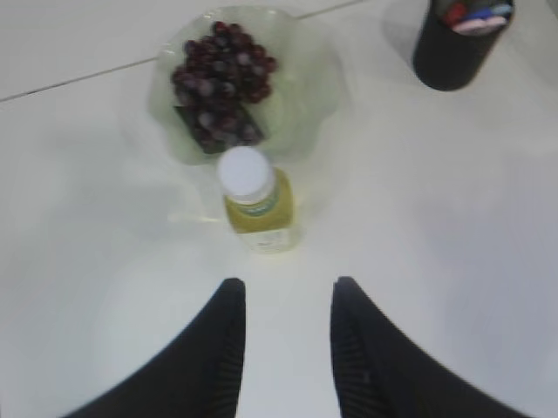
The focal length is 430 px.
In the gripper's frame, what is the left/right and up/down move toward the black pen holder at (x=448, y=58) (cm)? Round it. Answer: right: 18, up: 4
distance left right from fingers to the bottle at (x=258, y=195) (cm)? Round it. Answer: left: 2
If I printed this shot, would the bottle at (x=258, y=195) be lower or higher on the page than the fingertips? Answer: Higher
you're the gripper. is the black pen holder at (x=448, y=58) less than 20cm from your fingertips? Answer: No
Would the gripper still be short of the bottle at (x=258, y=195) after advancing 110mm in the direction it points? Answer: Yes
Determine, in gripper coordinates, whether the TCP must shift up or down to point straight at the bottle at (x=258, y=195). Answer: down
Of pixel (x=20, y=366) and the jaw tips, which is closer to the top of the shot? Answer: The jaw tips
